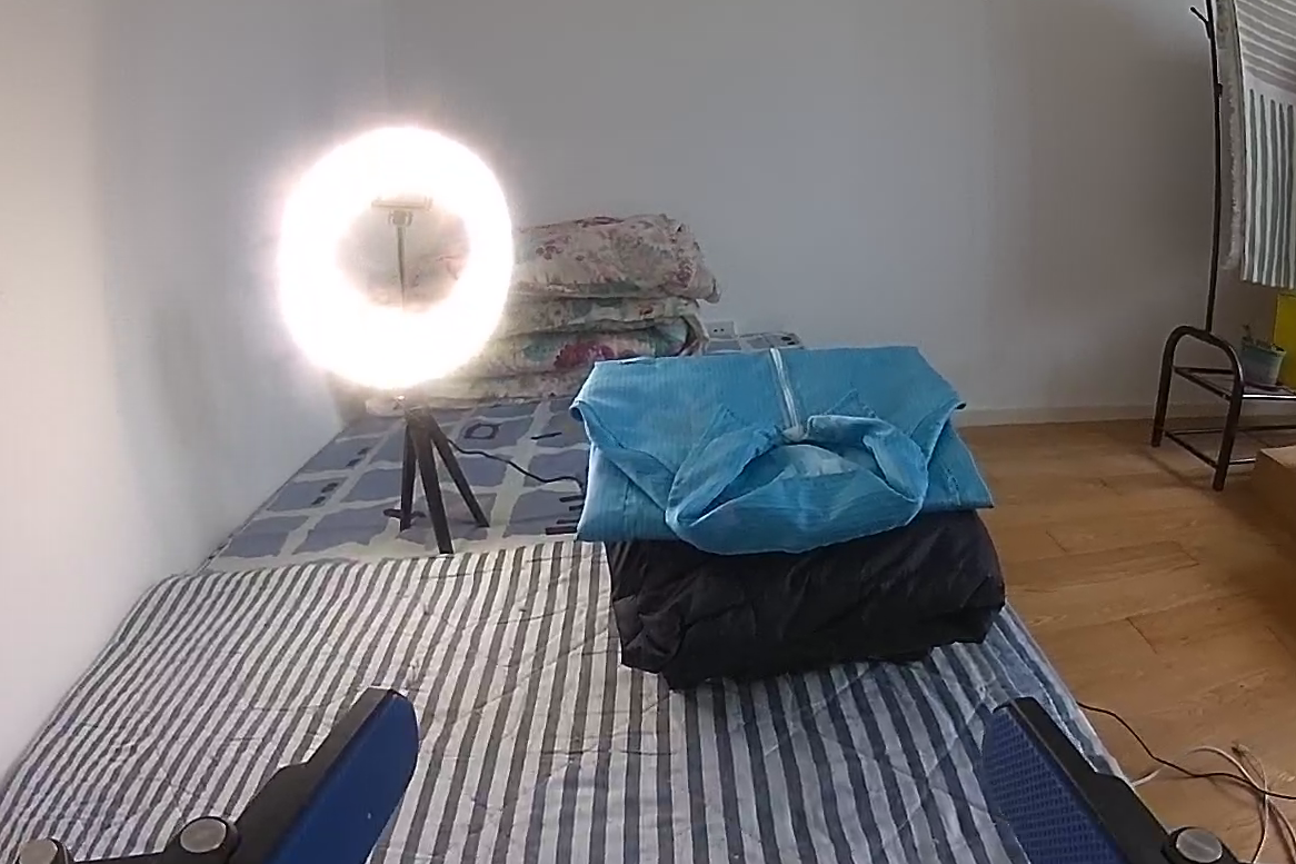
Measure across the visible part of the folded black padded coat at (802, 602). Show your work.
Real size ≈ 28.2 cm
Edges: (612, 620), (1005, 583)
Size in pixels = √((1005 − 612)² + (620 − 583)²) = 395 px
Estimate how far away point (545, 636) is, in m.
0.604
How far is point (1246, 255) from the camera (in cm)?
130.6
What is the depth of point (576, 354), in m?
1.273
